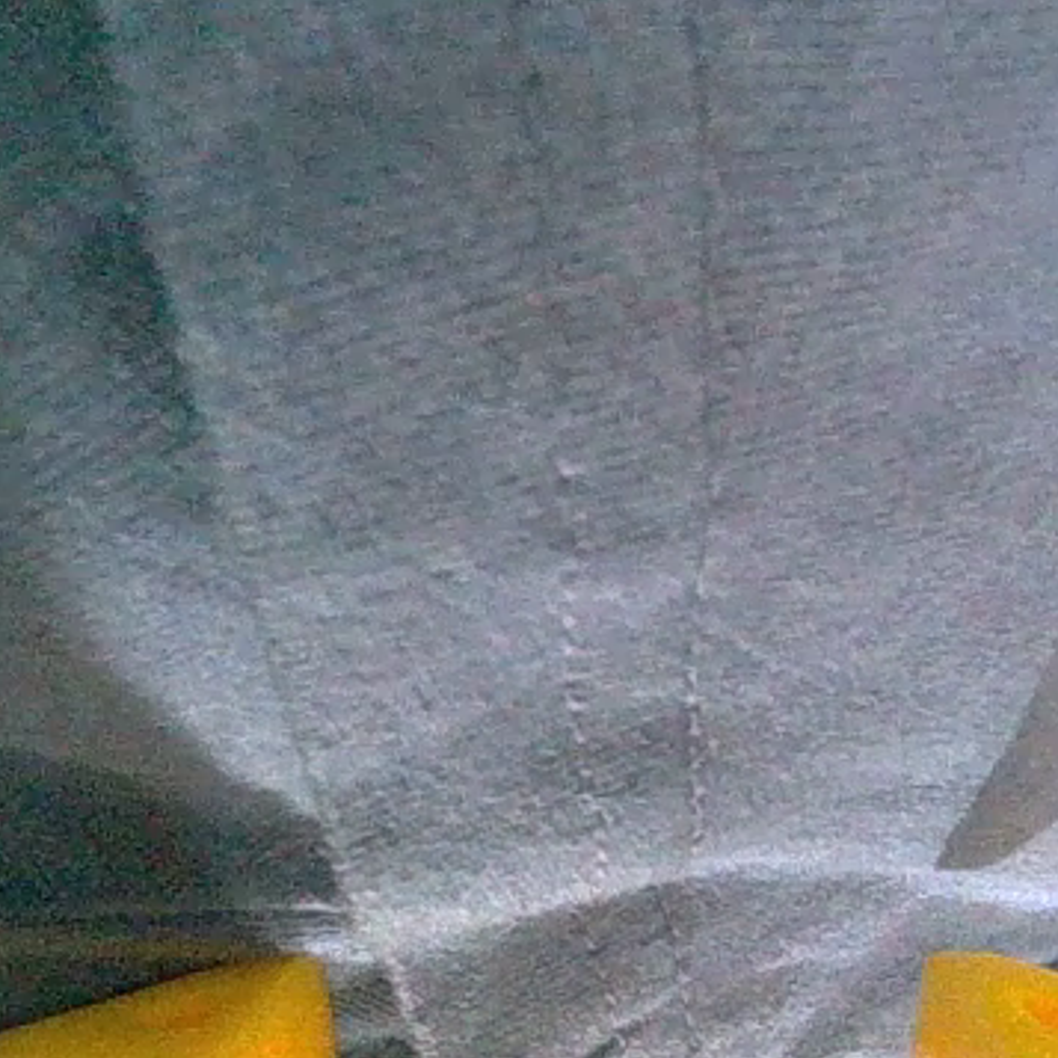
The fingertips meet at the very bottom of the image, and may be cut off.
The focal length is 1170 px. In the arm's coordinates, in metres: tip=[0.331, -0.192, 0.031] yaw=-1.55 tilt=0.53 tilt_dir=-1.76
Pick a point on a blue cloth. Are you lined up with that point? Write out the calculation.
Blue cloth: pixel (561, 1053)
Spot straight below the gripper: (576, 951)
Error right in the picture ≈ -0.002 m
Error up in the picture ≈ -0.011 m
Picture right, in the arm's axes = (cos(yaw), sin(yaw)) = (cos(-1.55), sin(-1.55)) = (0.021, -1.000)
Picture up, in the arm's axes = (-sin(yaw), cos(yaw)) = (1.000, 0.021)
Move = error right × picture right + error up × picture up = -0.002 × (0.021, -1.000) + (-0.011) × (1.000, 0.021) = (-0.011, 0.002) m
Target = tip + move = (0.331, -0.192) + (-0.011, 0.002) = (0.320, -0.190) m
Distance to move = √((-0.011)² + 0.002²) = 0.011 m
Lined up (within 0.02 m)? 0.011 < 0.02, so yes
